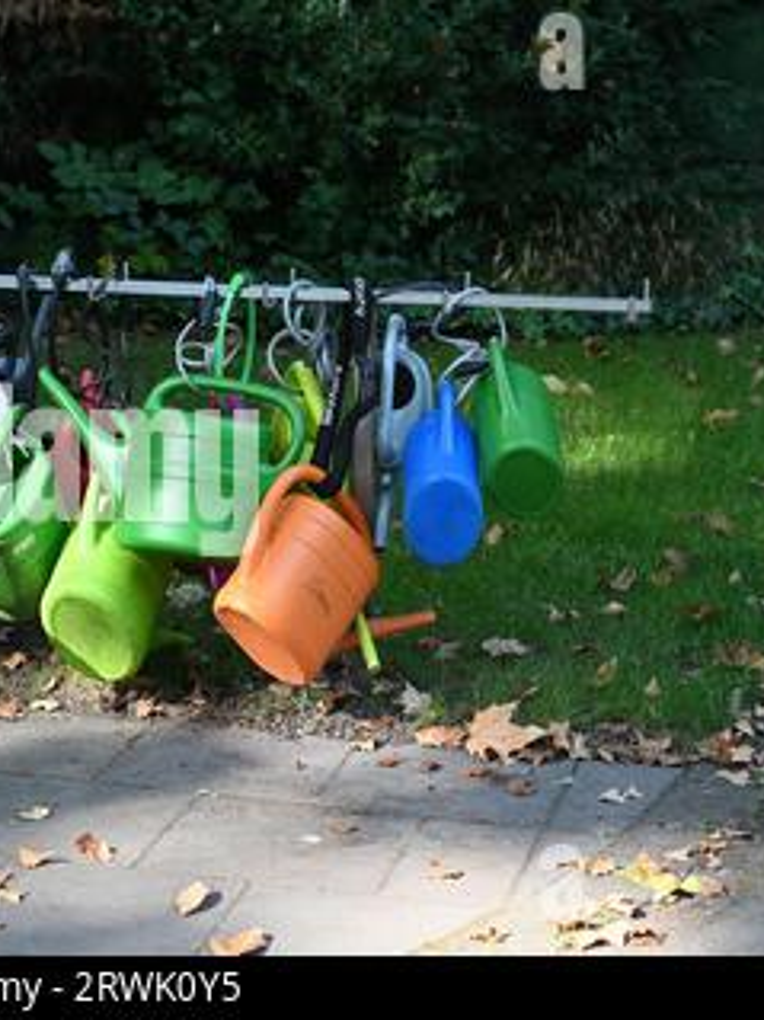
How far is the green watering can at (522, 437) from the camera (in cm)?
412.1
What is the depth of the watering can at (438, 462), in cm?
407.0
